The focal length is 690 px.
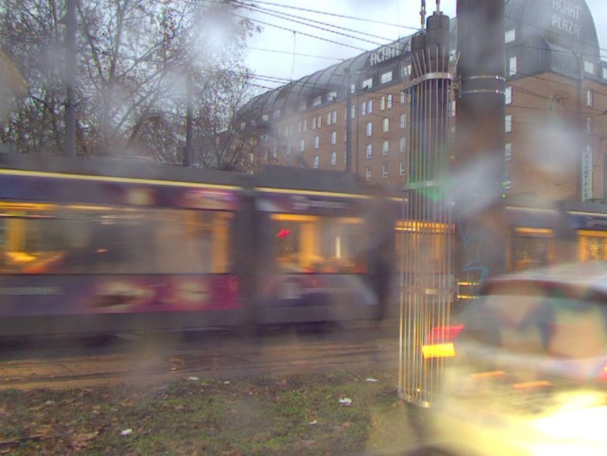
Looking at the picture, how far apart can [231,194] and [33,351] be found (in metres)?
4.70

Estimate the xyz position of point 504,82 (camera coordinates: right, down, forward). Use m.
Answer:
(1.78, -1.24, 6.18)

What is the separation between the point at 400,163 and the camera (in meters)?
6.44

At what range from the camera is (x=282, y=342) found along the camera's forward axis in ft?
40.5

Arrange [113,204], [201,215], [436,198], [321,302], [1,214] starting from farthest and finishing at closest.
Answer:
[321,302]
[201,215]
[113,204]
[1,214]
[436,198]

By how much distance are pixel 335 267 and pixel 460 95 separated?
919cm

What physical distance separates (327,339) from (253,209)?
10.5 ft

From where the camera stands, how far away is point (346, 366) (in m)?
9.67

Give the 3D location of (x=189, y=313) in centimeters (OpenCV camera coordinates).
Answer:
(-220, 159, 1342)

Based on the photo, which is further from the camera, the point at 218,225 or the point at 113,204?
the point at 218,225

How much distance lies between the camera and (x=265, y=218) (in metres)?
14.5

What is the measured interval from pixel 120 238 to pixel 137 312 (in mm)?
1349

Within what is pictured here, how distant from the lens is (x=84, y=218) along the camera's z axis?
489 inches

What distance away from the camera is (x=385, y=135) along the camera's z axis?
6.27m

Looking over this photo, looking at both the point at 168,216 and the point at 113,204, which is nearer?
the point at 113,204

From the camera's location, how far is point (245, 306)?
14.1 meters

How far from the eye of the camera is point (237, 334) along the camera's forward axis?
540 inches

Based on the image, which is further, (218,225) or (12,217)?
(218,225)

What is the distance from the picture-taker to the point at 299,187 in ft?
49.0

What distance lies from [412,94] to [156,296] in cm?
814

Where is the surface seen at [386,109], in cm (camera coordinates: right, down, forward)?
(74, -102, 623)

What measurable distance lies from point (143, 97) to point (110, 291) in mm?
26649

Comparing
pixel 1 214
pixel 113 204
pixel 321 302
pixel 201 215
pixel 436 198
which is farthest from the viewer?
pixel 321 302
